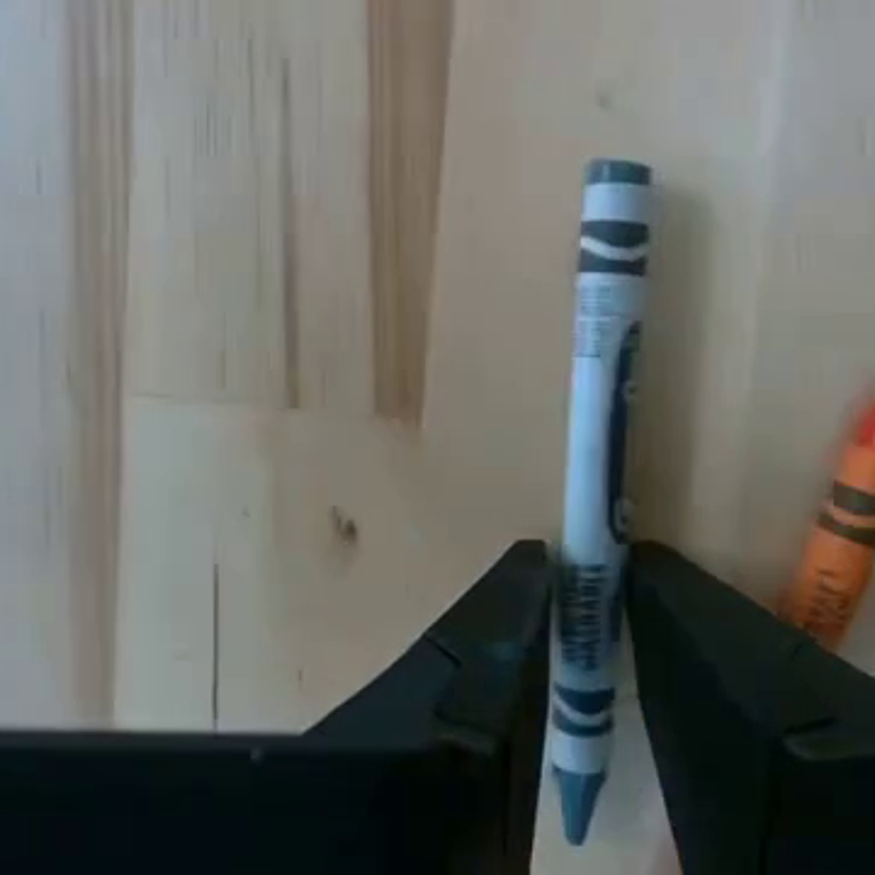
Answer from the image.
To move the view from the orange crayon near (856, 516) over to the grey-blue crayon near (594, 416), should the camera pan right or left? left
If the image were flipped left-to-right, on which side of the grey-blue crayon near (594, 416) would the orange crayon near (856, 516) be, left or right? left
